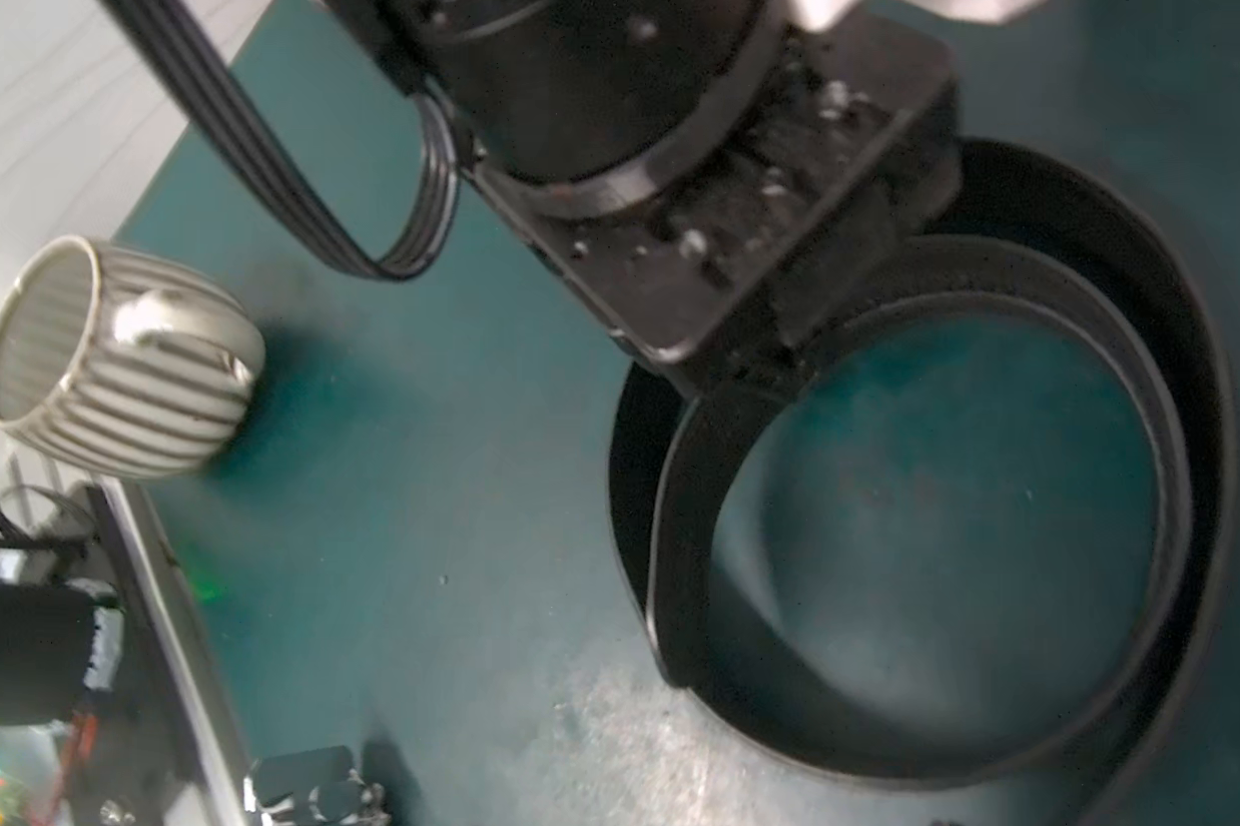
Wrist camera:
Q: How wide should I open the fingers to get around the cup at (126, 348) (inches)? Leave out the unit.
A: 4.9
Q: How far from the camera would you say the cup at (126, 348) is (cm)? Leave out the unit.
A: 29.5
